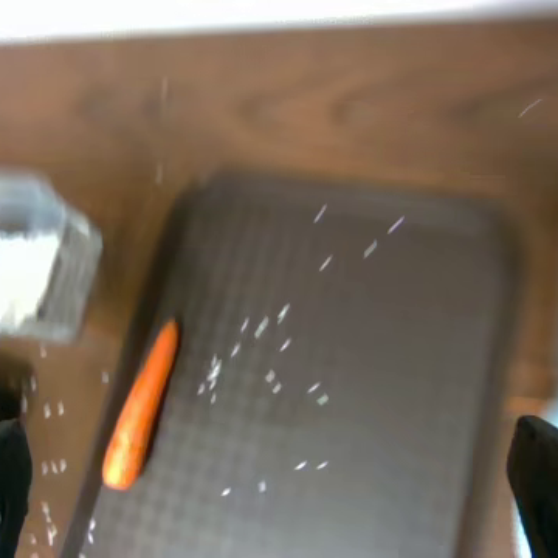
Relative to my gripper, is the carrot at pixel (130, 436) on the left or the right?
left
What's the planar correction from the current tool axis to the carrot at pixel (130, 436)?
11.2 centimetres to the left, then 21.0 centimetres down
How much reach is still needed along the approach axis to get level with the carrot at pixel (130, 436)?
23.7 centimetres
